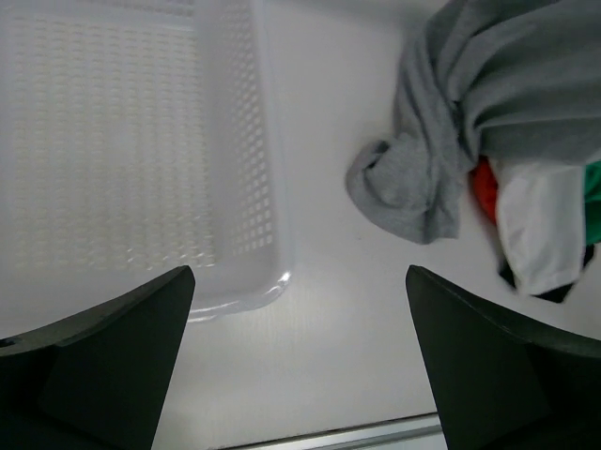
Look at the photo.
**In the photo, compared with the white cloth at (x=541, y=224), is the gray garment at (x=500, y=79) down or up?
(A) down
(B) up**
B

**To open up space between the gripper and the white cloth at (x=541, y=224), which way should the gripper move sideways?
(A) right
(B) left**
B

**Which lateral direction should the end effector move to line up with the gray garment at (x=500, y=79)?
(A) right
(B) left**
A

